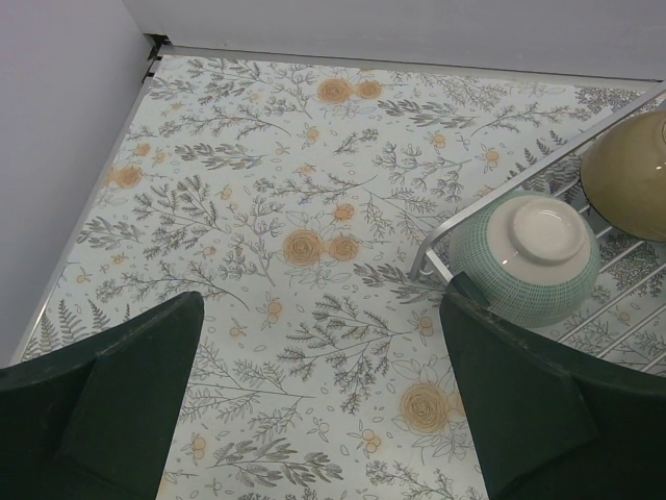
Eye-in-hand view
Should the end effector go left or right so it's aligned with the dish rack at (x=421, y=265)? right
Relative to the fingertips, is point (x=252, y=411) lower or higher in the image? lower
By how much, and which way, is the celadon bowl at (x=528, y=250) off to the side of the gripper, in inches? right by 5.4
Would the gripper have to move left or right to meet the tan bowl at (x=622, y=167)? right
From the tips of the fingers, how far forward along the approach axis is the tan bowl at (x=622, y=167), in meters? 0.174
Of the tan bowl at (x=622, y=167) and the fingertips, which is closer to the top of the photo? the tan bowl at (x=622, y=167)
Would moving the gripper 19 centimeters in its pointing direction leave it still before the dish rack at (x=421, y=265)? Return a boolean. false
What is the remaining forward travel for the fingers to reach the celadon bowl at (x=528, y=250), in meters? 0.096
